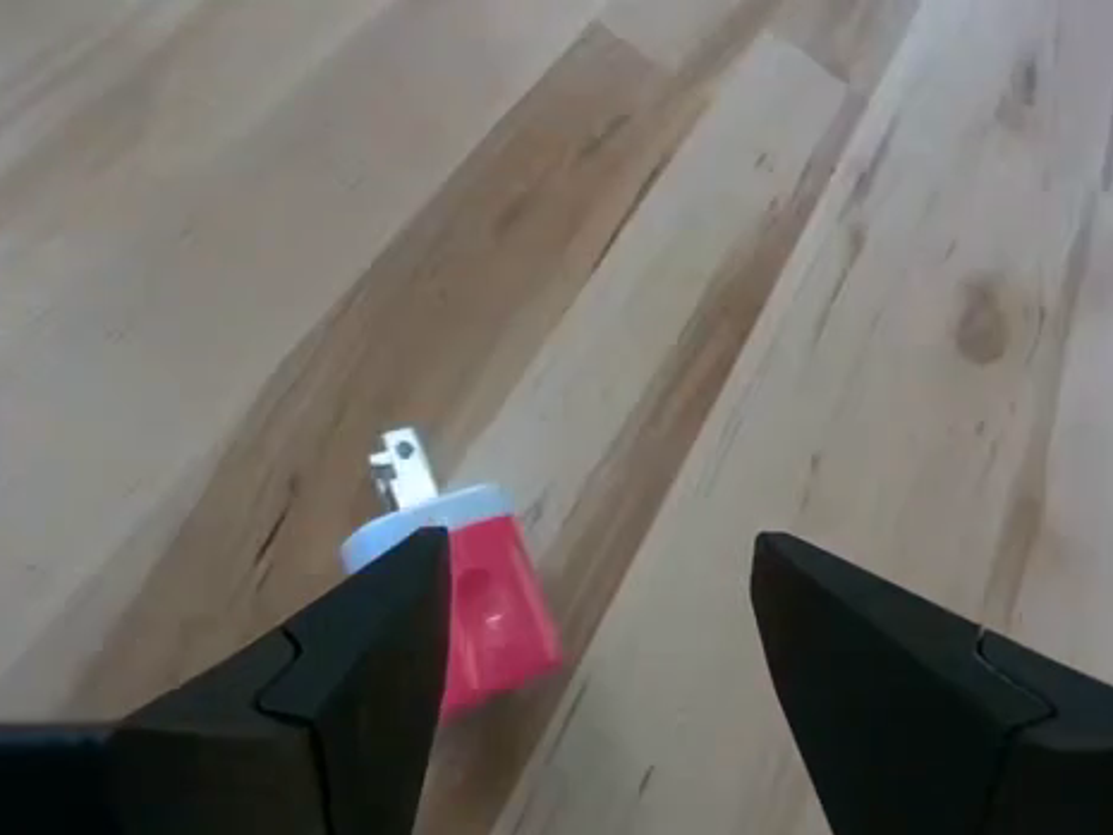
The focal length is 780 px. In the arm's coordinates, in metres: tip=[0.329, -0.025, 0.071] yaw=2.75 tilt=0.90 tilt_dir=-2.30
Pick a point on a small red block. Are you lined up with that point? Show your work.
Small red block: pixel (484, 618)
Going straight down, the gripper lands at: (514, 628)
Gap right in the picture: about -0.005 m
Gap up in the picture: about 0.001 m
Picture right, in the arm's axes = (cos(yaw), sin(yaw)) = (cos(2.75), sin(2.75)) = (-0.924, 0.382)
Picture up, in the arm's axes = (-sin(yaw), cos(yaw)) = (-0.382, -0.924)
Move = gap right * picture right + gap up * picture up = -0.005 * (-0.924, 0.382) + 0.001 * (-0.382, -0.924) = (0.004, -0.003) m
New position = tip + move = (0.329, -0.025) + (0.004, -0.003) = (0.333, -0.028) m
Distance to move = sqrt(0.004^2 + (-0.003)^2) = 0.005 m
Lined up (within 0.02 m)? 0.005 < 0.02, so yes
